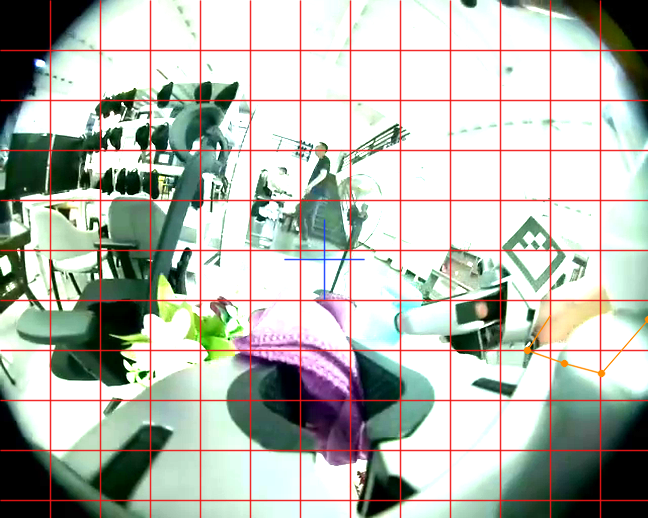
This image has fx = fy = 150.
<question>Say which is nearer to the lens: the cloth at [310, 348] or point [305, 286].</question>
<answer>the cloth at [310, 348]</answer>
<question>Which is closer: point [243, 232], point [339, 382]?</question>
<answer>point [339, 382]</answer>
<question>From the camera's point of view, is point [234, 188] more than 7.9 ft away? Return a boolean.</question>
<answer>false</answer>
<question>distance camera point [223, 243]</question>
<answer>5 ft</answer>
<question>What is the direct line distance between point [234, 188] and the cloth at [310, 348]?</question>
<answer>6 ft</answer>
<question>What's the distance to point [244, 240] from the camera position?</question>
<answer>6 ft</answer>
